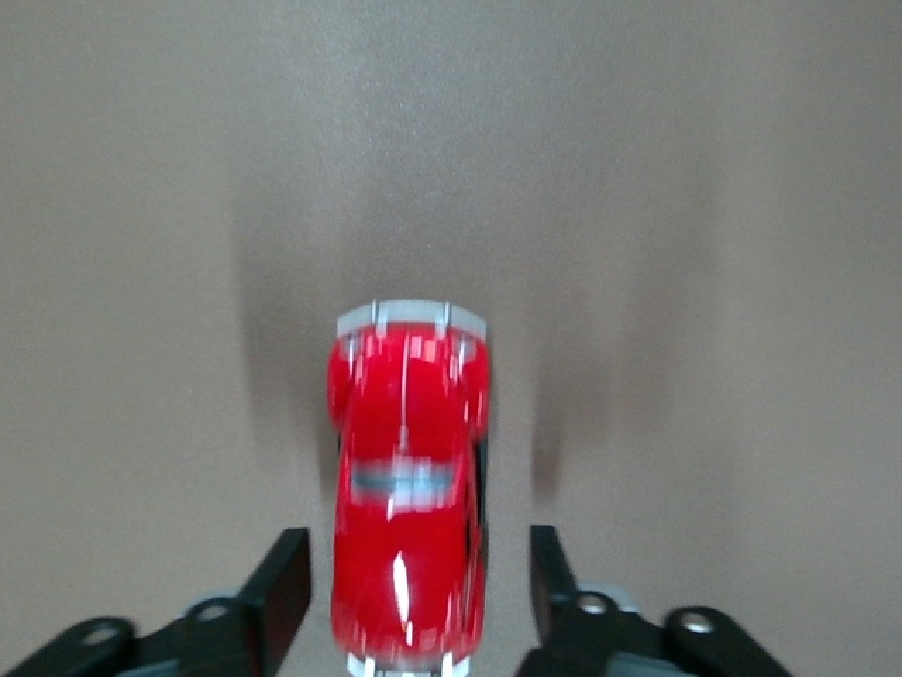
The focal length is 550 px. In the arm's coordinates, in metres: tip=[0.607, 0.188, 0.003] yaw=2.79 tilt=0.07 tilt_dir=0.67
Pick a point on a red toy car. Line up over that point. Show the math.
Red toy car: pixel (409, 363)
Going straight down, the gripper lands at: (421, 551)
Offset right in the picture: about 0.000 m
Offset up in the picture: about 0.060 m
Picture right, in the arm's axes = (cos(yaw), sin(yaw)) = (cos(2.79), sin(2.79)) = (-0.939, 0.344)
Picture up, in the arm's axes = (-sin(yaw), cos(yaw)) = (-0.344, -0.939)
Move = offset right * picture right + offset up * picture up = 0.000 * (-0.939, 0.344) + 0.060 * (-0.344, -0.939) = (-0.021, -0.056) m
New position = tip + move = (0.607, 0.188) + (-0.021, -0.056) = (0.586, 0.132) m
Distance to move = sqrt((-0.021)^2 + (-0.056)^2) = 0.060 m
Already lined up (within 0.02 m)? 0.060 >= 0.02, so no
